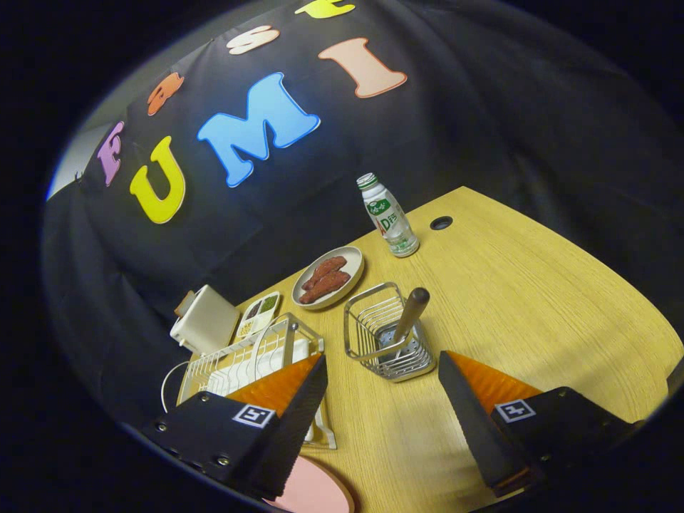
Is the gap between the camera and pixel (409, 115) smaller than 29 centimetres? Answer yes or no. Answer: No
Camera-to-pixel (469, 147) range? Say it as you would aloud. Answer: Fifty-four centimetres
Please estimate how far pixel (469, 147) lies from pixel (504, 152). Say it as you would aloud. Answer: Thirteen centimetres
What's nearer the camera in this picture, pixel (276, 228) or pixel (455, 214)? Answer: Pixel (455, 214)
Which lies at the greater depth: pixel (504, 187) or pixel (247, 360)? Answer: Pixel (504, 187)
